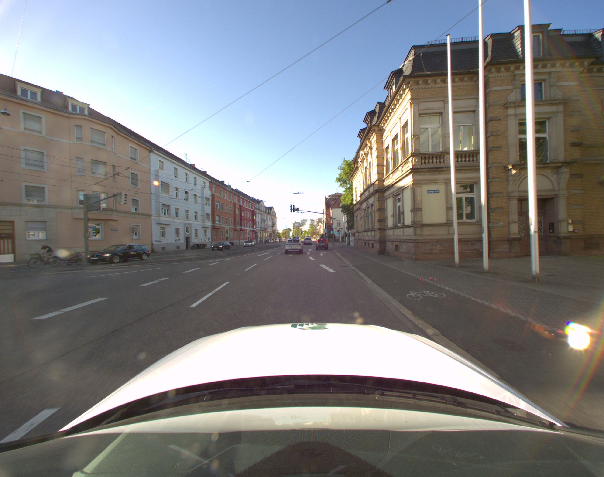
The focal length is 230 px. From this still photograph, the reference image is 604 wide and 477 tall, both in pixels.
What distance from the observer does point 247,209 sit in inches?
3035

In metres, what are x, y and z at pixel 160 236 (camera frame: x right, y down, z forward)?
(-22.38, -0.17, 34.75)

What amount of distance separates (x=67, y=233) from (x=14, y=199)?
14.8 ft

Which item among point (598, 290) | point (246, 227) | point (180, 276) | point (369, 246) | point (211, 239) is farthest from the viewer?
point (246, 227)

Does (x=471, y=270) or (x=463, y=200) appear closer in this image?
(x=471, y=270)

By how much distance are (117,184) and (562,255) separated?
3942 cm

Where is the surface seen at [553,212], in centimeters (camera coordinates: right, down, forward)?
(1298, -126, 1186)

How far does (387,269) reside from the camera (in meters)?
9.69

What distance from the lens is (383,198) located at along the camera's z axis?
1796cm

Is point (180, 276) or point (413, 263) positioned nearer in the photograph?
point (180, 276)

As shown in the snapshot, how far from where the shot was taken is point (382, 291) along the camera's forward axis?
248 inches

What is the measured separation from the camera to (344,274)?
30.7ft

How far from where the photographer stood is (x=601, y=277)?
21.5ft

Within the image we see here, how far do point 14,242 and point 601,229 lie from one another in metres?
43.7

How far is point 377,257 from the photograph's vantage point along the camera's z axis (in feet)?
48.8

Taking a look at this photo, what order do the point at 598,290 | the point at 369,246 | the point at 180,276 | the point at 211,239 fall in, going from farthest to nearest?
the point at 211,239 → the point at 369,246 → the point at 180,276 → the point at 598,290

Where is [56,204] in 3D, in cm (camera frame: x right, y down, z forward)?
(-2510, -328, 2266)

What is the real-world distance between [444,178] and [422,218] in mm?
2469

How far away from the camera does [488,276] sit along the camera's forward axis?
707 centimetres

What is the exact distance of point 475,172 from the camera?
40.7 ft

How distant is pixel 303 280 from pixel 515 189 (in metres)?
12.2

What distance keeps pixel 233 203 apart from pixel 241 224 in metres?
7.39

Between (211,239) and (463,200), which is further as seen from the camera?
(211,239)
